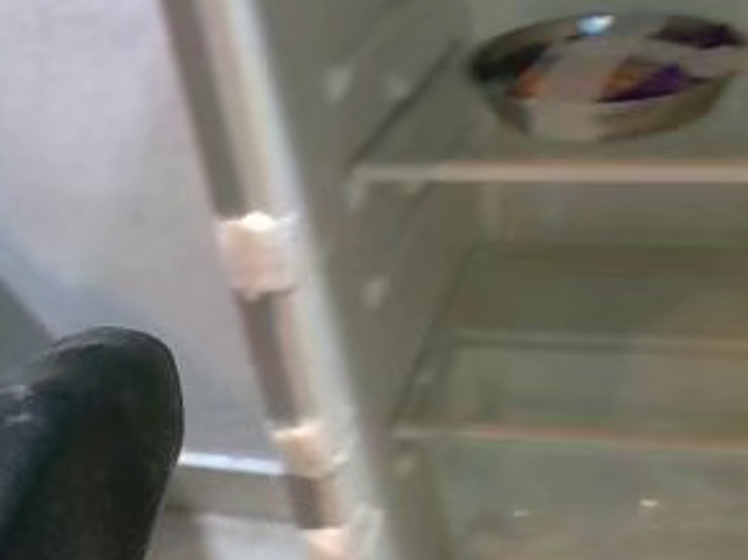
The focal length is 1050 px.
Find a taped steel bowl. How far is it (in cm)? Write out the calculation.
Pixel: (582, 78)
Edge pixels: (474, 77), (731, 77)
Apparent size = 731 - 474 = 257 px
Real size ≈ 14.0 cm
Depth = focal length · real size / apparent size = 1050 · 14.0 / 257 = 57.2 cm
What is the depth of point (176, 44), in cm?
46.4
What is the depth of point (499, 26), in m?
0.77
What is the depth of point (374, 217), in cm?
61.2
